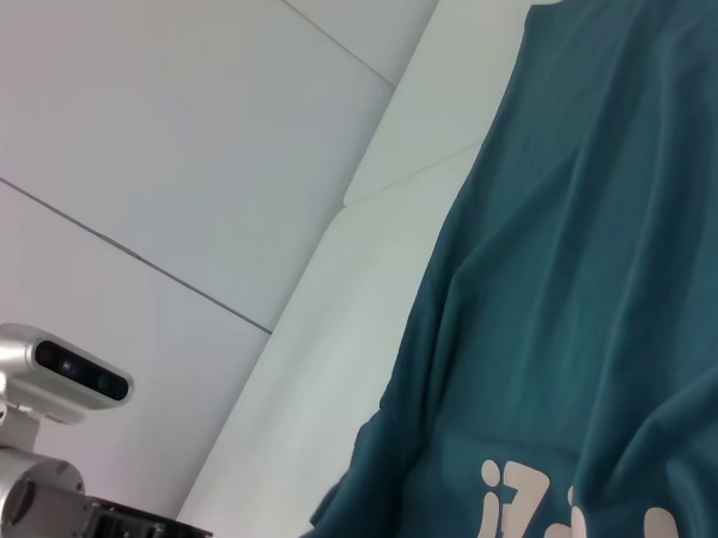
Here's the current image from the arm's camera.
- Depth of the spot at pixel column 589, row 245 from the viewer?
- The range from the camera to the spot at pixel column 589, row 245 is 42.6cm.
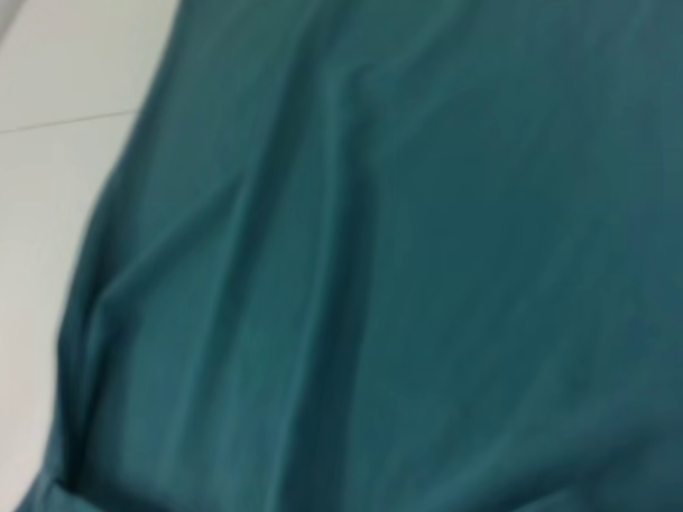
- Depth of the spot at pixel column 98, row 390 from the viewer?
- The range from the camera to the spot at pixel column 98, row 390 is 41.5cm.
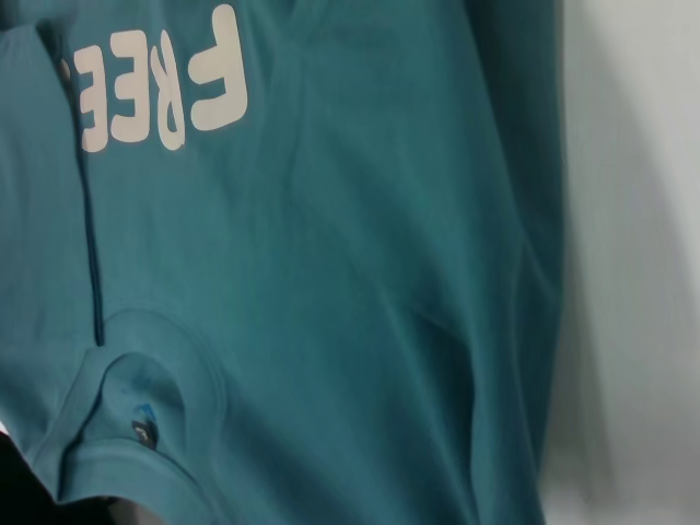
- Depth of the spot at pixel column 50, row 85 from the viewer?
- The range from the camera to the spot at pixel column 50, row 85 is 38.7cm.
